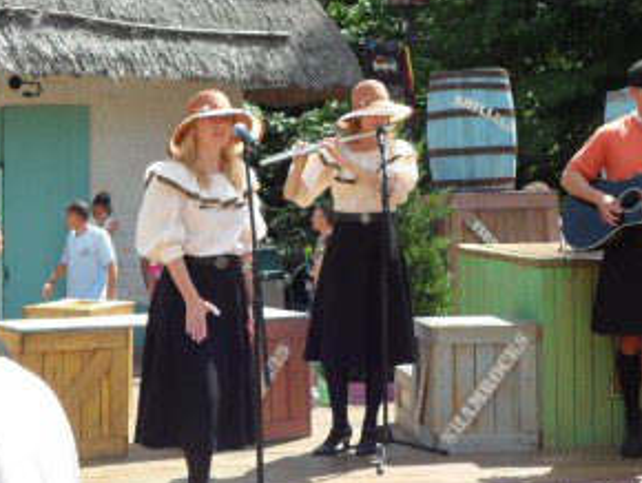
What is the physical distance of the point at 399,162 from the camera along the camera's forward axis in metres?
6.78

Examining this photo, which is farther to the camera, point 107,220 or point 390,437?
point 107,220

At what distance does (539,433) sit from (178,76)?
8304mm

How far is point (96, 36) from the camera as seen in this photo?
1398 cm

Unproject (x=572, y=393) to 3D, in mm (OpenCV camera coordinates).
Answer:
(1236, 746, 6967)

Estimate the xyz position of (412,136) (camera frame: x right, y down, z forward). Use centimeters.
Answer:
(123, -141, 1898)

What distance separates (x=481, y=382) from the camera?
691cm

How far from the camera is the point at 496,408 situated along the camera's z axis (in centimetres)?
693

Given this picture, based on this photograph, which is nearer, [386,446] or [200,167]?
[200,167]

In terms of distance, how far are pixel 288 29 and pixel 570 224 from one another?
31.0 feet

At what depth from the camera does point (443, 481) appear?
6.36 meters

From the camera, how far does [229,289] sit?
17.9ft

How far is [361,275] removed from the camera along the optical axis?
22.4 ft

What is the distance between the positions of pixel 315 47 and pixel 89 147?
119 inches

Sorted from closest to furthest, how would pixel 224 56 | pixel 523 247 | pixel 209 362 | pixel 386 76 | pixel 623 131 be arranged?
pixel 209 362
pixel 623 131
pixel 523 247
pixel 386 76
pixel 224 56

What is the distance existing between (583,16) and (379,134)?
572 inches

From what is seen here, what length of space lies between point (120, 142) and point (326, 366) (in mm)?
8168

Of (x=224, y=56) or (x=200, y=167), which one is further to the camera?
(x=224, y=56)

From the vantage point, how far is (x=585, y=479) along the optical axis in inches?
250

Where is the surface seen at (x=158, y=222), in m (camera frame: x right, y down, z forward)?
(-0.61, -0.07, 5.35)

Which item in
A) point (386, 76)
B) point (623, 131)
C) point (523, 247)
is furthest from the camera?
point (386, 76)

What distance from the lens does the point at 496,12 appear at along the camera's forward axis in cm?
1960

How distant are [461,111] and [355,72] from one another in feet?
15.3
